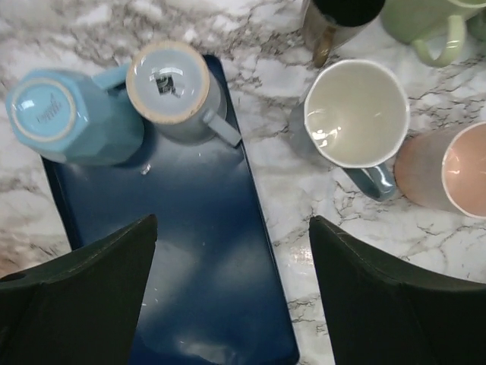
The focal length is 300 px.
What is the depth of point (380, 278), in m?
0.074
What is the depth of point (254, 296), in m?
0.345
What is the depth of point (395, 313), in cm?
6.6
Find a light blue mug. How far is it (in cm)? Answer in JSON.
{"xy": [77, 118], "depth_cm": 22.0}
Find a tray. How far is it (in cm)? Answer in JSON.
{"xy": [215, 306], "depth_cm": 34.4}
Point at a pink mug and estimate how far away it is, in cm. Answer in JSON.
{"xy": [441, 163], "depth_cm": 25.6}
